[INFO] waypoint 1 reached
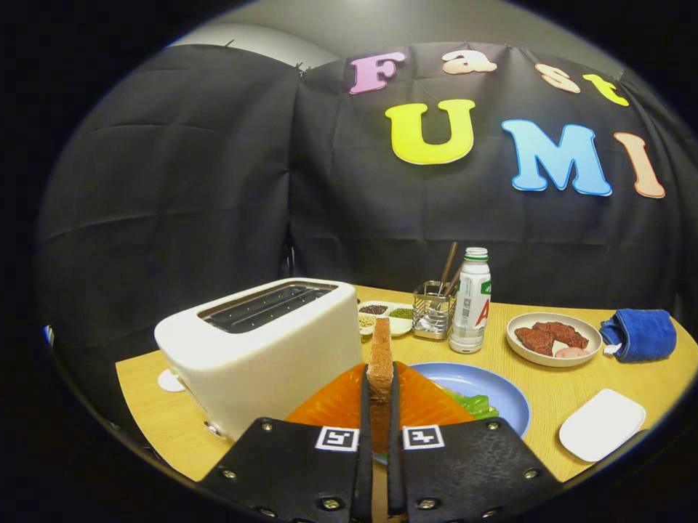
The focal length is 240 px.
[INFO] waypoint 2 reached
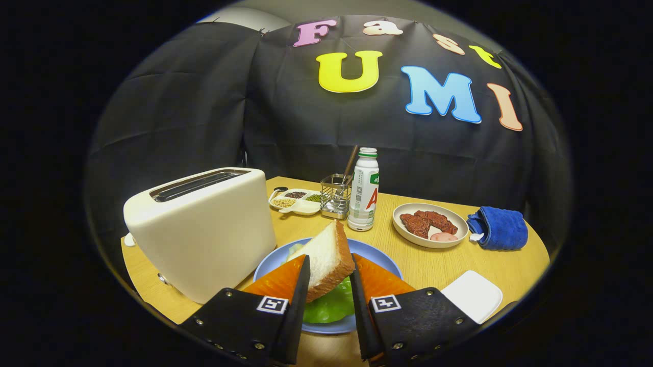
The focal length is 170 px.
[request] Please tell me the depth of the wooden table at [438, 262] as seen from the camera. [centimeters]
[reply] 25.0 centimeters
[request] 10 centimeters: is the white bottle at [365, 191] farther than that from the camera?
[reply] Yes
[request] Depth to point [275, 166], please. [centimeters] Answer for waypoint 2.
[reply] 83.6 centimeters
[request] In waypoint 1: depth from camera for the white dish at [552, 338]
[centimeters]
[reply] 31.0 centimeters
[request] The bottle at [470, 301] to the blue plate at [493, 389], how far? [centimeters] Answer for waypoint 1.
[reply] 16.7 centimeters
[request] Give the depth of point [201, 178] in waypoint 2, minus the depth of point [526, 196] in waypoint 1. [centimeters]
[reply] -32.8 centimeters
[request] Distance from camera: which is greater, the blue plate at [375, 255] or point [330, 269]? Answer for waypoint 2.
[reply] The blue plate at [375, 255]
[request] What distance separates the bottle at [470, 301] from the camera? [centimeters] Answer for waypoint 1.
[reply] 34.2 centimeters
